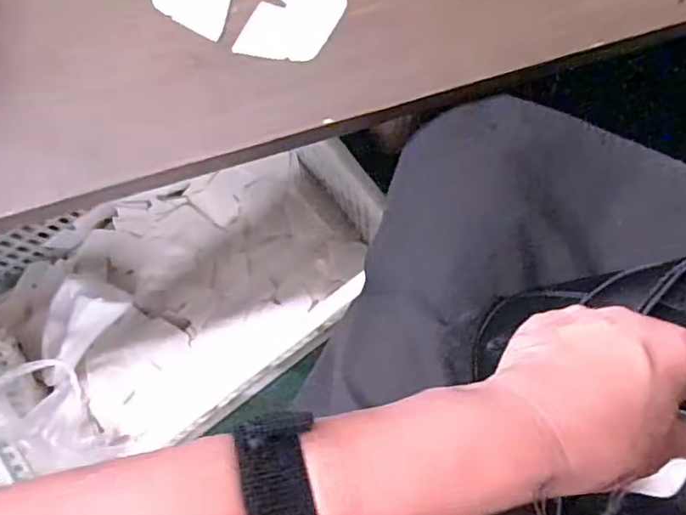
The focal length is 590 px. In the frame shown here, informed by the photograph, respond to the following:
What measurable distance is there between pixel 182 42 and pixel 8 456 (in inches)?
20.38

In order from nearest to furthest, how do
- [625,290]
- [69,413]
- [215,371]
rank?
[625,290], [69,413], [215,371]

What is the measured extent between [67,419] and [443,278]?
0.50 metres

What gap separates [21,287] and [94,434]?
22.3cm

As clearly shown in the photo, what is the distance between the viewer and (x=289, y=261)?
79.5cm

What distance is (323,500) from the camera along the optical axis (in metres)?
0.18

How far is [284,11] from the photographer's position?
40.4 cm

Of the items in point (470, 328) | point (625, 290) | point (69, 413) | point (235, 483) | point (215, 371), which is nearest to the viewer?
point (235, 483)

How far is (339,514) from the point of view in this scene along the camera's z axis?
18.2 cm

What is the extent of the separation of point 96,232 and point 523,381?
72.1 cm

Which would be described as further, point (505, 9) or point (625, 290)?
point (505, 9)

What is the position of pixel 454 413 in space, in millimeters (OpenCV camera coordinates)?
(39, 54, 204)

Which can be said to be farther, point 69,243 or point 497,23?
point 69,243

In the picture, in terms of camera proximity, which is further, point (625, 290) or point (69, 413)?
point (69, 413)

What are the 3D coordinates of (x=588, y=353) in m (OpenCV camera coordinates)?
(0.099, 0.039, 0.234)

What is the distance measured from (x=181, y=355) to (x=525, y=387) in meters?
0.63

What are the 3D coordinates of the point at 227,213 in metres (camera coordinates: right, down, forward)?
(-0.157, -0.059, 0.816)

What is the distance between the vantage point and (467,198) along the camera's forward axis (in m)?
0.40

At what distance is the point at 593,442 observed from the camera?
0.682ft

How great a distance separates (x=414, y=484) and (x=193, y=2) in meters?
0.35

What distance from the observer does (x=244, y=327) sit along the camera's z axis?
783 mm

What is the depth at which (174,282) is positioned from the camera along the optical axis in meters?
0.80

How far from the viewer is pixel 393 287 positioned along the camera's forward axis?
405mm
